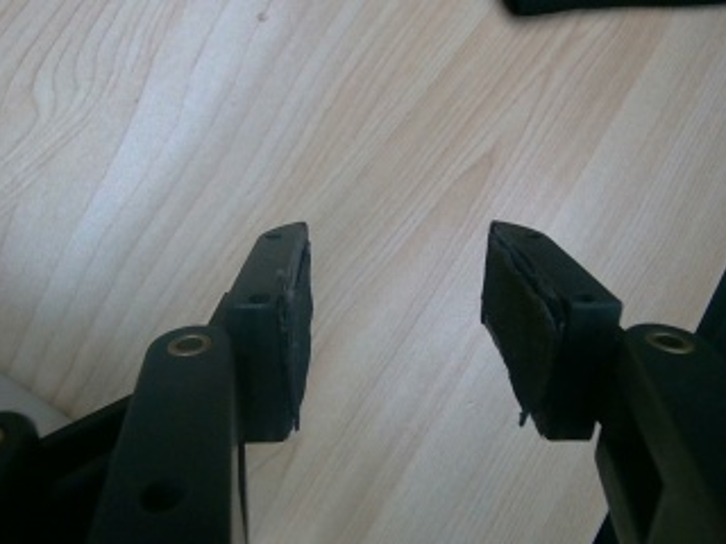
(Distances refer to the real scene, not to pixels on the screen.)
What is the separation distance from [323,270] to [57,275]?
0.097m

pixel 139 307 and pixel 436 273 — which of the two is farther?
pixel 436 273

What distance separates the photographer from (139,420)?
0.062 meters

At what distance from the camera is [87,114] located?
189 millimetres

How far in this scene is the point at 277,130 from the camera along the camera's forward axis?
20.1cm

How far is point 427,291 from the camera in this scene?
201 millimetres

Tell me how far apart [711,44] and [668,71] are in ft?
0.102

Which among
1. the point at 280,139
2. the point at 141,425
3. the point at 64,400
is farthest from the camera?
the point at 280,139

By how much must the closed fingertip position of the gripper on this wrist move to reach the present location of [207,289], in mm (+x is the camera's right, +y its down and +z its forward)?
(-64, 11, 80)

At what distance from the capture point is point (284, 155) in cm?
20.0

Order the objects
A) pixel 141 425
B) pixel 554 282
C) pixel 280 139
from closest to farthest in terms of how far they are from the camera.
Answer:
pixel 141 425
pixel 554 282
pixel 280 139

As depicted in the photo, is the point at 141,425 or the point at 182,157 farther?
the point at 182,157

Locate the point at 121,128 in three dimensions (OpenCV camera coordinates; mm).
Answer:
(-94, -56, 191)

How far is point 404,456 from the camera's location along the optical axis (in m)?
0.190

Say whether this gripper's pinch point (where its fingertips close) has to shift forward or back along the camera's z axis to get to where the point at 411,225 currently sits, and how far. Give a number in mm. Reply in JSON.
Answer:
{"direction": "forward", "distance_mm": 96}

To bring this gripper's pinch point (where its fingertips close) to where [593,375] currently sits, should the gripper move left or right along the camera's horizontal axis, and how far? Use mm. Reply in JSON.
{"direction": "right", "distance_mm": 32}

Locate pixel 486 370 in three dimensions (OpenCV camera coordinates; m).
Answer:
(0.050, 0.040, 0.200)

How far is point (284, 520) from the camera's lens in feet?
0.591

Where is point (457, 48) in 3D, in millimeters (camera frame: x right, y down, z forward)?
(42, -100, 220)

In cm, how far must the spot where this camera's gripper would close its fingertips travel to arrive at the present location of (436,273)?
9.8

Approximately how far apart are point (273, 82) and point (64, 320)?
0.400 ft

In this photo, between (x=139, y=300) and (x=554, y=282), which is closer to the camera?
(x=554, y=282)

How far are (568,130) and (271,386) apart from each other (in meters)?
0.195

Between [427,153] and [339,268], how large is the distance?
0.063 metres

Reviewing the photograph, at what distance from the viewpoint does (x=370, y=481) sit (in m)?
0.187

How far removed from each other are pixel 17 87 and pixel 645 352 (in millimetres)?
223

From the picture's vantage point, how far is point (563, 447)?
201 millimetres
